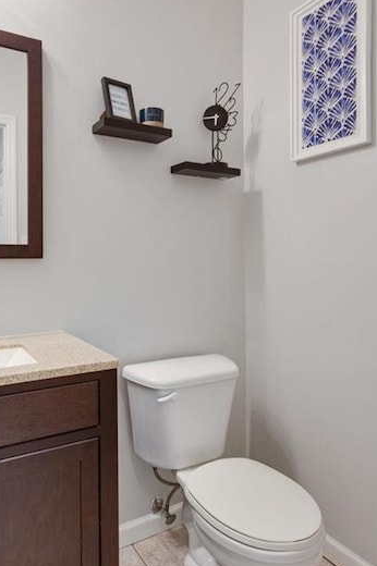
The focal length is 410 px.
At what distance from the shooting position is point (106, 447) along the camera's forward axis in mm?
1124

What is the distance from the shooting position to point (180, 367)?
1652 mm

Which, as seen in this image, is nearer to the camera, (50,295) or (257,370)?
(50,295)

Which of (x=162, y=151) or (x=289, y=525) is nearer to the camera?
(x=289, y=525)

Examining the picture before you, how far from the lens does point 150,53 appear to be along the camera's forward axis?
1710 millimetres

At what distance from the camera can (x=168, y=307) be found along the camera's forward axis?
182cm

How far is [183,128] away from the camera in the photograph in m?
1.82

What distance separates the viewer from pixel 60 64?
4.86ft

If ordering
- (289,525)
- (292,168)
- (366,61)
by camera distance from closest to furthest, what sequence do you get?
(289,525) → (366,61) → (292,168)

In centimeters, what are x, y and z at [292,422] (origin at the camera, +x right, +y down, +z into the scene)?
(44, 60, 190)

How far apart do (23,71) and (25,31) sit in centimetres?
16

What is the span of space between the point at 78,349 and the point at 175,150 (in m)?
1.00

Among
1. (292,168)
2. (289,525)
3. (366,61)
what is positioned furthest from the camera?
(292,168)

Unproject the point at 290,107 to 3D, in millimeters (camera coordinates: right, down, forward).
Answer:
(422, -757, 1791)

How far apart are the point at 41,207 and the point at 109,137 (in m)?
0.41

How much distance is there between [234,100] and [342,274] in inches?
39.1

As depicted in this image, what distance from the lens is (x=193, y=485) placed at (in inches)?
56.3

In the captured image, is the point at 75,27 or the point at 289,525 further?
the point at 75,27

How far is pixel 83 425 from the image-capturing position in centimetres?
108

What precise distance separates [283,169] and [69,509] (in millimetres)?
1535

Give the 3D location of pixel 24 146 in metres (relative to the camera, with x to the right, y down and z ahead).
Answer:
(-0.59, -0.49, 1.41)

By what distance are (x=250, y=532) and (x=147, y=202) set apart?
121cm

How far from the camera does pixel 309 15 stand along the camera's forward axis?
1.69m
